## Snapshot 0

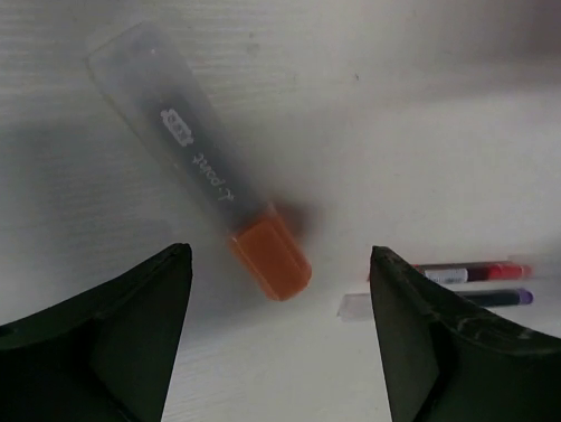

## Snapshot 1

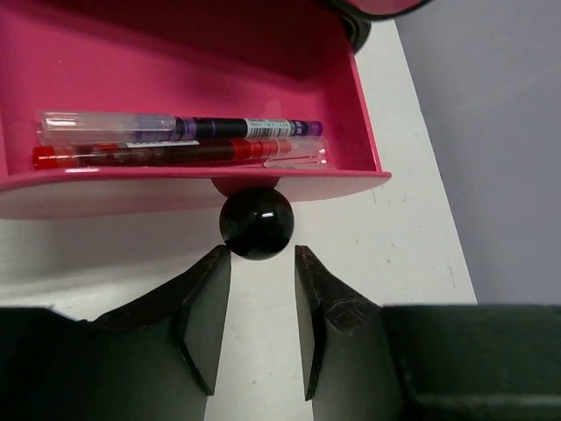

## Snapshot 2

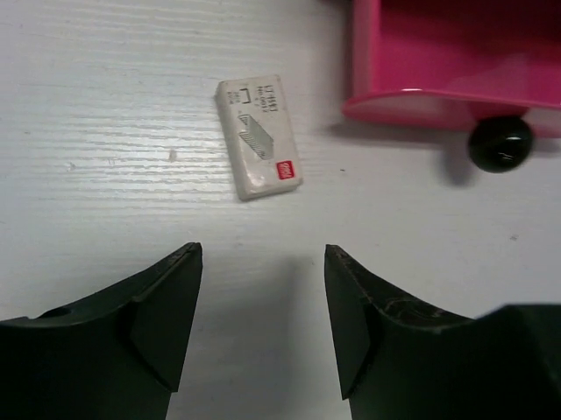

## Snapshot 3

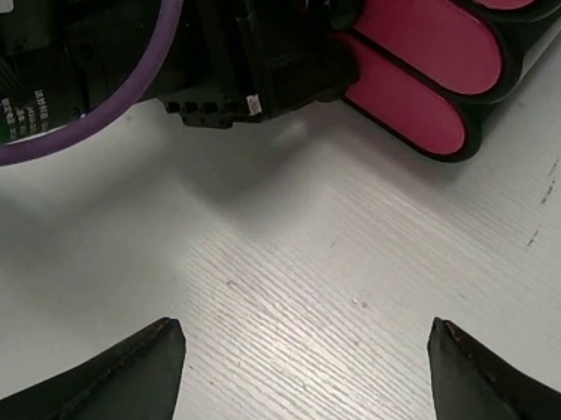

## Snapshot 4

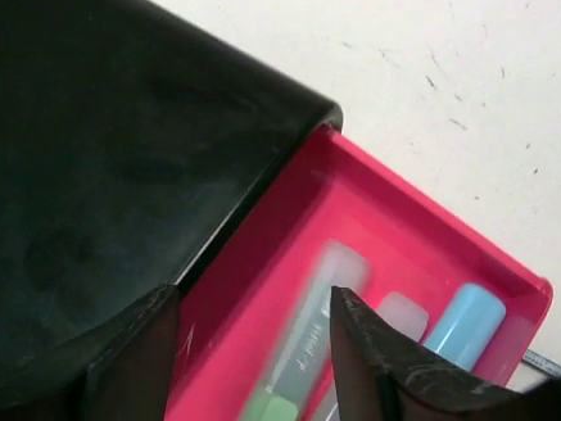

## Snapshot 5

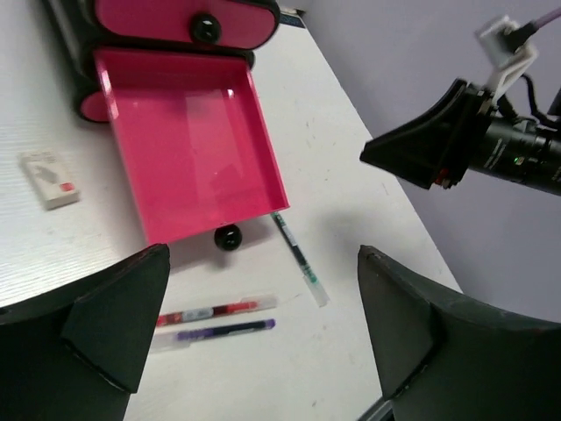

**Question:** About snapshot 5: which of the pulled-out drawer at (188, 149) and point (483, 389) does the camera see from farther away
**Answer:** pulled-out drawer at (188, 149)

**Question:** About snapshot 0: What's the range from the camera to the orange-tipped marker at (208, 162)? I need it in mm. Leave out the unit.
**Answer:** 152

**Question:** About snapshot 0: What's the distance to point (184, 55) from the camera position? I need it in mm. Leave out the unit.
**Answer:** 136

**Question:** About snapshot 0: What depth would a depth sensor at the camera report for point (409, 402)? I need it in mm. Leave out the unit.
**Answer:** 96

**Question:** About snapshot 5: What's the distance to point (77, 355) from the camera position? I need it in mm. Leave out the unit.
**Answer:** 83

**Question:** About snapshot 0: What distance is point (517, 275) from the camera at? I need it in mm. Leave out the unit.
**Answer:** 261

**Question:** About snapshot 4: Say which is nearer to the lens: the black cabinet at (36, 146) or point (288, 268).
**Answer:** black cabinet at (36, 146)

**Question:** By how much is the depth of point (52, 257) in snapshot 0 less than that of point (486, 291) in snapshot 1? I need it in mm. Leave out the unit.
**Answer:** 347

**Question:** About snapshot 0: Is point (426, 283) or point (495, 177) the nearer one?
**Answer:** point (426, 283)

